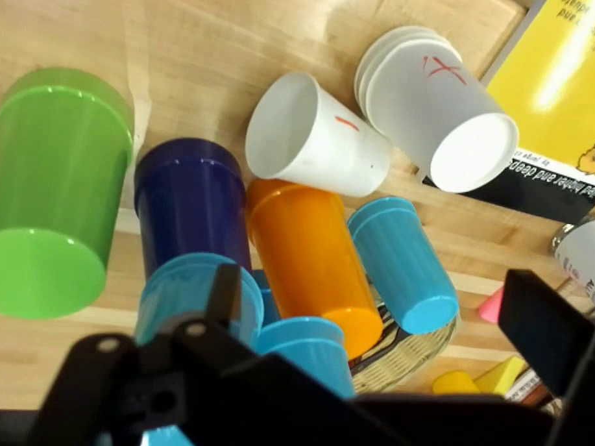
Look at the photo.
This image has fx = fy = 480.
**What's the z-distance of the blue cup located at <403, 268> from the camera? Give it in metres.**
0.411 metres.

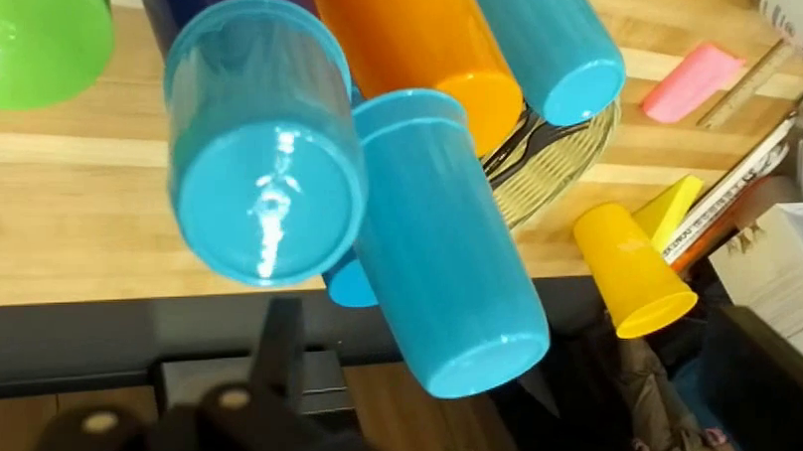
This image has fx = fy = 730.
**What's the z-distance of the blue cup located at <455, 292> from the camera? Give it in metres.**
0.276 metres.

